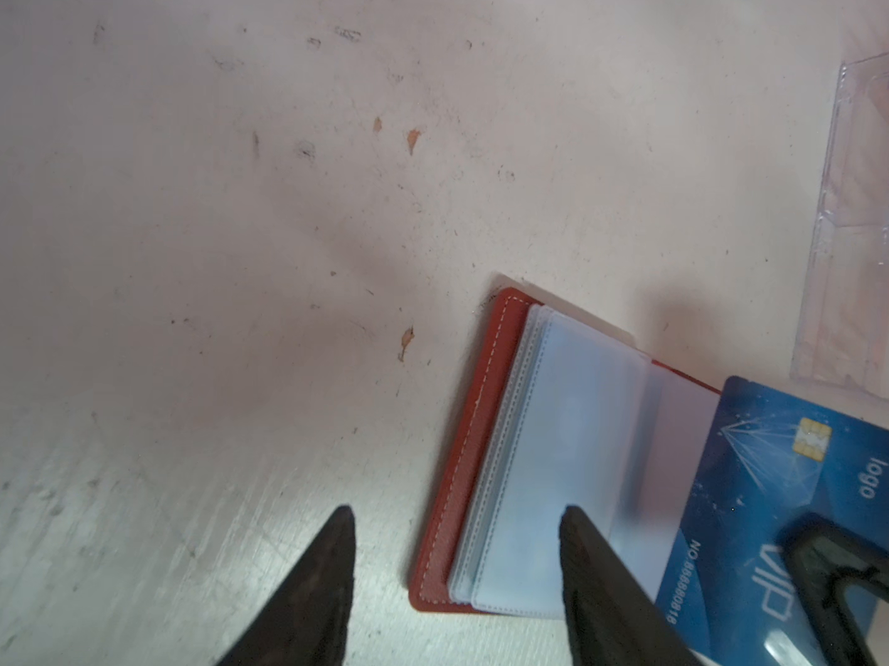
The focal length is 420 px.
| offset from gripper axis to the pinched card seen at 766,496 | 10.5cm to the right, 3.4cm down. |
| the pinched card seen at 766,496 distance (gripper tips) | 11.6cm. |
